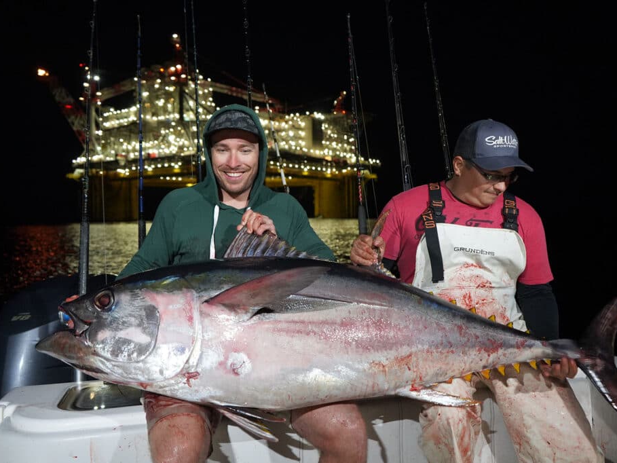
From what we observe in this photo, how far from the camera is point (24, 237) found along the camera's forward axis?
122 feet

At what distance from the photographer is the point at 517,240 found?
8.92 feet

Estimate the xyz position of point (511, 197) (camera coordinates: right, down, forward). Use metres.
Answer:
(1.42, -0.24, 2.89)

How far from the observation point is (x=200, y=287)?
5.68 ft

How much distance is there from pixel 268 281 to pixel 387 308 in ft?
1.86

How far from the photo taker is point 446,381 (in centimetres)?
200

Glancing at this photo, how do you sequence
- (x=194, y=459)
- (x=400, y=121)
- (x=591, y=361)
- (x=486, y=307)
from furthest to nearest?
(x=400, y=121) > (x=486, y=307) > (x=591, y=361) > (x=194, y=459)

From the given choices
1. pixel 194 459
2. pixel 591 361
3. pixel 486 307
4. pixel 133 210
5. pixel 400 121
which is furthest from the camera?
pixel 133 210

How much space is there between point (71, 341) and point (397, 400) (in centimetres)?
162

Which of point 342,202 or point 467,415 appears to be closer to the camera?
point 467,415

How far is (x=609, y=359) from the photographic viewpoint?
2.01 metres

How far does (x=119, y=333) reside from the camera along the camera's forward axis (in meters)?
1.62

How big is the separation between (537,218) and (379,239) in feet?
4.21

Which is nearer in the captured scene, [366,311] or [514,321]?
[366,311]

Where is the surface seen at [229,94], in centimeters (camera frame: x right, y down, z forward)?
(-1049, -1823, 5488)

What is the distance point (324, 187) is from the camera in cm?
5504

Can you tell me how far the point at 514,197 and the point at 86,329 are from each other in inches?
106

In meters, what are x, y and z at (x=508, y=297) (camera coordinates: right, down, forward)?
(1.31, 0.43, 2.70)

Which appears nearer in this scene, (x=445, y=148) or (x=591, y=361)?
(x=591, y=361)

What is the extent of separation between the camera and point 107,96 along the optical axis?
4713cm

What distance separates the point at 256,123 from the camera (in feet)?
8.97

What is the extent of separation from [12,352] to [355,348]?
262cm

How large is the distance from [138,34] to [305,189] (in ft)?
182
